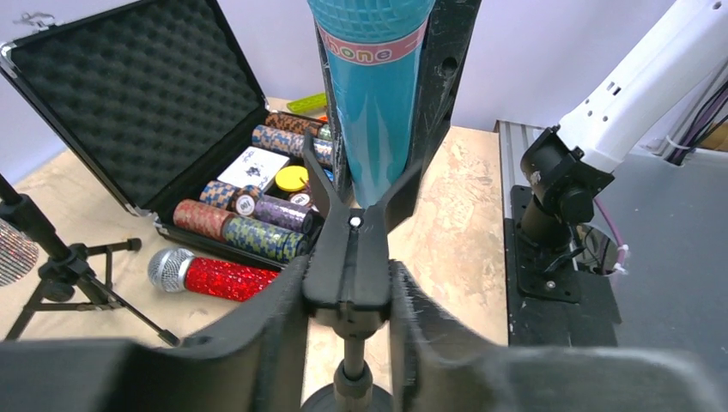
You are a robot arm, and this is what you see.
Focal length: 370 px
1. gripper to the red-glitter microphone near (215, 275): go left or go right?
left
